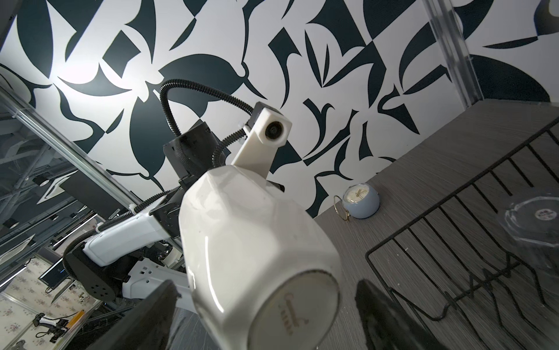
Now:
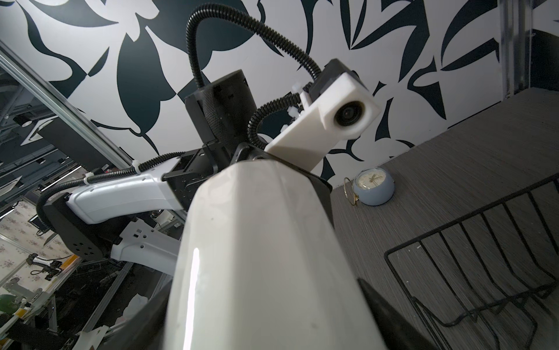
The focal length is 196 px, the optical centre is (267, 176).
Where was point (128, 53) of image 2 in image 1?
[138, 112]
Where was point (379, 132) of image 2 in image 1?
[361, 152]
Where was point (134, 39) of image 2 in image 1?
[144, 100]
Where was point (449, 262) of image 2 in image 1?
[433, 259]
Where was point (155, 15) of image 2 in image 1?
[161, 80]
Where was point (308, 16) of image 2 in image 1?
[283, 67]
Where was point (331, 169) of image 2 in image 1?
[324, 190]
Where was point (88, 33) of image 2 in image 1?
[107, 100]
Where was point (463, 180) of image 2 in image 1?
[437, 184]
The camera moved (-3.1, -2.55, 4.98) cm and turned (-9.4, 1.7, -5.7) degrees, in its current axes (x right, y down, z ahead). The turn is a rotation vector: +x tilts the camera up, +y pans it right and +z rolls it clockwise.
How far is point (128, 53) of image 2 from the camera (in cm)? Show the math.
In image 1: (138, 112)
Lens distortion: small, but non-square pixels can throw off triangulation
Depth ≈ 49.1 cm
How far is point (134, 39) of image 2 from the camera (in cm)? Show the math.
In image 1: (144, 100)
Lens distortion: small, but non-square pixels can throw off triangulation
Depth ≈ 47.5 cm
